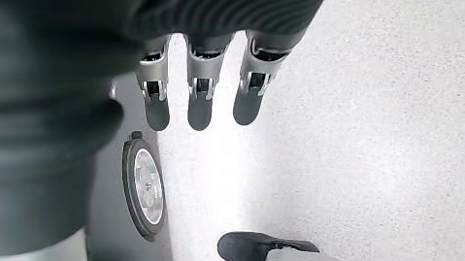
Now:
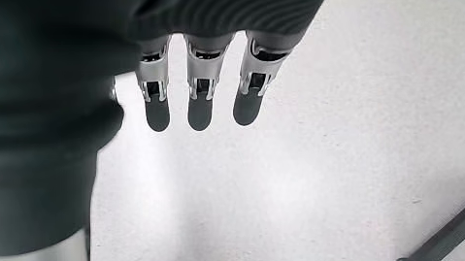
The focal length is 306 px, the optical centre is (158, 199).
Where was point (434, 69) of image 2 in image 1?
out of view
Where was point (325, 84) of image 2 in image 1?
[463, 37]
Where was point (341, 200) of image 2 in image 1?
out of view
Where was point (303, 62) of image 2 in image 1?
[435, 12]
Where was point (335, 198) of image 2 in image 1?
out of view
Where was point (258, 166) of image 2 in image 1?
[370, 132]
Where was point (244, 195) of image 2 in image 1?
[350, 164]
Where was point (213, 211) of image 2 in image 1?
[311, 179]
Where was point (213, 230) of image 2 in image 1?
[310, 199]
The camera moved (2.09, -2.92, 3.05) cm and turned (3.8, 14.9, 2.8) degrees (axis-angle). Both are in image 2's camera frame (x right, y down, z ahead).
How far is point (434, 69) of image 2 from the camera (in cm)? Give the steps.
In image 1: out of view, so can't triangulate
Depth by eye ~ 59.3 cm
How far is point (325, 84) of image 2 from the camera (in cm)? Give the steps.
In image 1: (463, 37)
Lens distortion: small
Corrected for the turn = (463, 37) rotated by (-3.8, -14.9, -2.8) degrees = (323, 78)
Shift in y = 78 - 84 = -6 px, too small to triangulate
Depth by eye ~ 61.0 cm
